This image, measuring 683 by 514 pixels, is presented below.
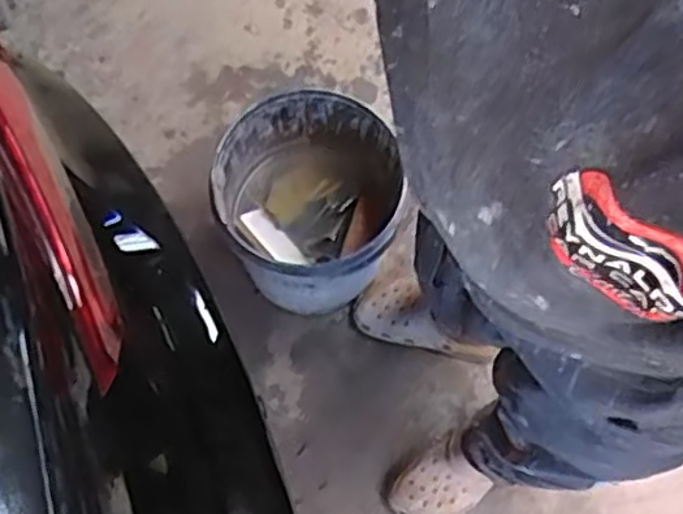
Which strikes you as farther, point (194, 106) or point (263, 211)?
point (194, 106)

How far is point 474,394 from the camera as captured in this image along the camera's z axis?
54.89 inches

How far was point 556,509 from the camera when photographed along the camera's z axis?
1.317m

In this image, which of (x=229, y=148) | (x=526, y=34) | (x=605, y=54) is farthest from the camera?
(x=229, y=148)

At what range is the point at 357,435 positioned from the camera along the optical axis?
137.2 centimetres

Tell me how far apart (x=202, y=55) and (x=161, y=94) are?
0.384 feet

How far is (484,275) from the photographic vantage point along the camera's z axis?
44.6 cm

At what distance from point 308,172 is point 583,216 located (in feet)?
3.702

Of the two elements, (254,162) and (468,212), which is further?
(254,162)

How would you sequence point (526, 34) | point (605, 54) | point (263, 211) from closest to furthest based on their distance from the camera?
point (605, 54) → point (526, 34) → point (263, 211)

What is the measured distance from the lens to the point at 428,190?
46.5cm

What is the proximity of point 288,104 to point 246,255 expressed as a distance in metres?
0.256

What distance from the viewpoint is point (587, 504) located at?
4.303 feet

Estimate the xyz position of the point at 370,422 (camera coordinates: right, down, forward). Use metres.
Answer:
(0.050, 0.289, 1.384)

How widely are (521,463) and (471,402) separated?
0.485m

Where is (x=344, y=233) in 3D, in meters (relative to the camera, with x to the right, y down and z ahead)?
(0.004, -0.039, 1.319)

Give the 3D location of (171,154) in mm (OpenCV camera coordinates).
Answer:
(-333, -200, 1544)

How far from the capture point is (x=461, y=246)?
44.9cm

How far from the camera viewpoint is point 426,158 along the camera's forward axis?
444mm

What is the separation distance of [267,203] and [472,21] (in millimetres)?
1084

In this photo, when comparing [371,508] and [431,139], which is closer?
[431,139]

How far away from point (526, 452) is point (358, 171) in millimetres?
589

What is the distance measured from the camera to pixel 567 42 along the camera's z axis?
25.5cm
